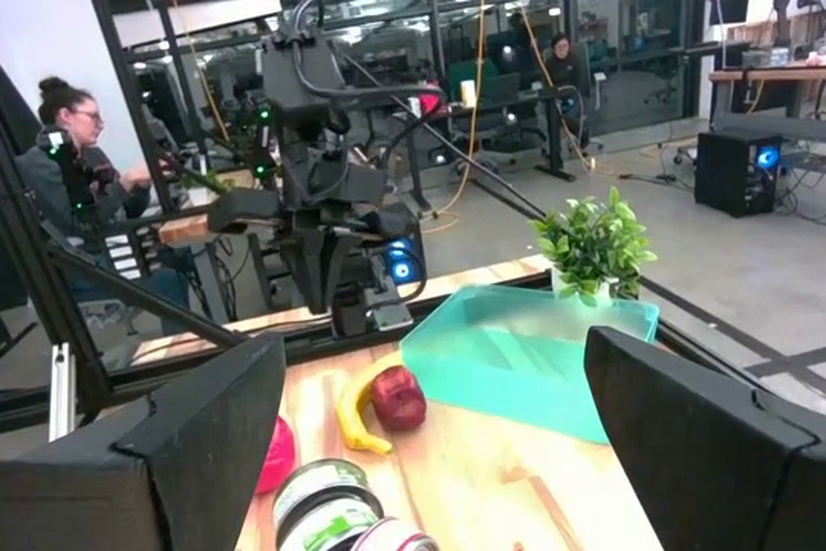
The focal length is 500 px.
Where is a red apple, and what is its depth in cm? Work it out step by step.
Location: (396, 392)
Edge pixels: (384, 372), (412, 429)
Size in the image = √((412 − 384)² + (429 − 372)²) = 64 px
Actual size ≈ 6.8 cm
Depth = focal length × actual size ÷ size in the image = 500 × 6.8 ÷ 64 = 53.1 cm
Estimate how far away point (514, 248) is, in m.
3.107
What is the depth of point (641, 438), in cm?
8.7
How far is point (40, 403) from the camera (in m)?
0.685
